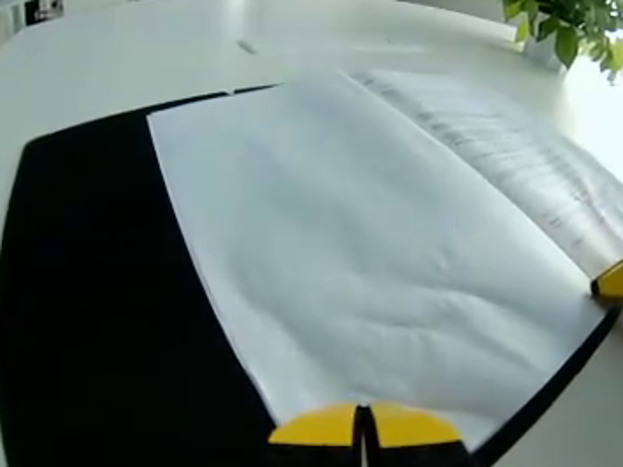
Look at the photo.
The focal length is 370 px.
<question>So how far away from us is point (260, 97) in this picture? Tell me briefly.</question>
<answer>29.2 cm.</answer>
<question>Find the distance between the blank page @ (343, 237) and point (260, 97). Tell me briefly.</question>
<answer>Best guess: 16.9 cm.</answer>
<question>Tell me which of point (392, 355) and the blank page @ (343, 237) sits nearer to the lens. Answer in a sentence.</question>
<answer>Point (392, 355) is nearer the lens.</answer>
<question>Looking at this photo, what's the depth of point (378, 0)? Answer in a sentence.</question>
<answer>It's about 94.3 cm away.</answer>
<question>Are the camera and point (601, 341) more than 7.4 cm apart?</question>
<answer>Yes.</answer>
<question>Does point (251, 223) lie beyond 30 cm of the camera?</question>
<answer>No.</answer>
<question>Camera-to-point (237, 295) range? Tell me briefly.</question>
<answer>About 15.3 cm.</answer>
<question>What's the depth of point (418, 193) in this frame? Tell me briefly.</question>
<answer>About 21.2 cm from the camera.</answer>
